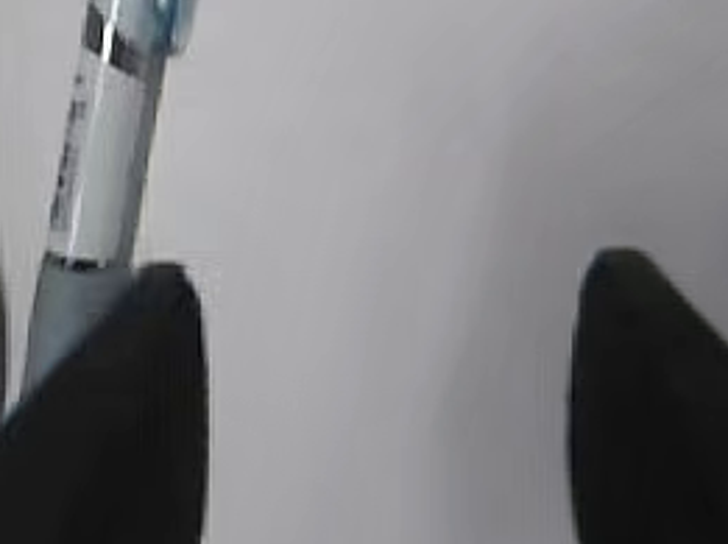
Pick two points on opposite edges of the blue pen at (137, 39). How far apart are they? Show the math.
Physical size ~ 1.6 cm
Endpoints: (83, 30), (182, 47)
Size in pixels = sqrt((182 - 83)**2 + (47 - 30)**2) = 100 px
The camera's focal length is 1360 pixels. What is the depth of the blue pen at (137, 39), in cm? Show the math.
Distance = focal length * physical size / size in pixels = 1360 * 1.6 / 100 = 21.8 cm
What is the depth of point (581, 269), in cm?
21.5
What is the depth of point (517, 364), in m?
0.216
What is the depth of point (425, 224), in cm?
21.6
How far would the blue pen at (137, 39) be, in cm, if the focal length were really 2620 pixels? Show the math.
Distance = focal length * physical size / size in pixels = 2620 * 1.6 / 100 = 41.9 cm
